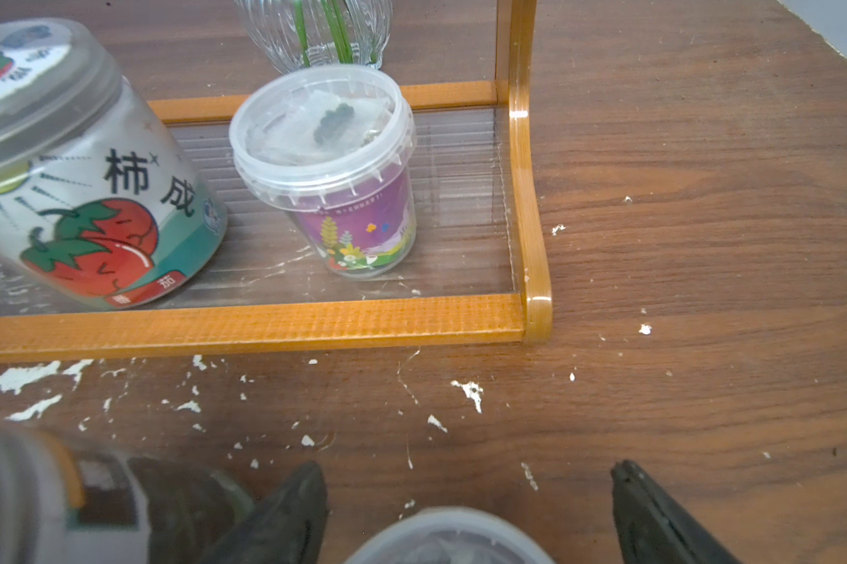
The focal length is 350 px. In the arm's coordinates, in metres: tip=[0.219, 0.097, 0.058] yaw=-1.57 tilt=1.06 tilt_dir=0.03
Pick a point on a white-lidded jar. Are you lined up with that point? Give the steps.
White-lidded jar: at (323, 143)
Spot straight below the gripper: (471, 501)
Offset right in the image ≈ -0.055 m
Offset up in the image ≈ 0.106 m
Image right, in the arm's axes = (cos(yaw), sin(yaw)) = (cos(-1.57), sin(-1.57)) = (0.001, -1.000)
Image up, in the arm's axes = (-sin(yaw), cos(yaw)) = (1.000, 0.001)
Move = offset right × image right + offset up × image up = -0.055 × (0.001, -1.000) + 0.106 × (1.000, 0.001) = (0.106, 0.055) m
Target = tip + move = (0.219, 0.097) + (0.106, 0.055) = (0.325, 0.152) m
Length of the move = √(0.106² + 0.055²) = 0.119 m
Lined up (within 0.02 m)? 0.119 ≥ 0.02, so no
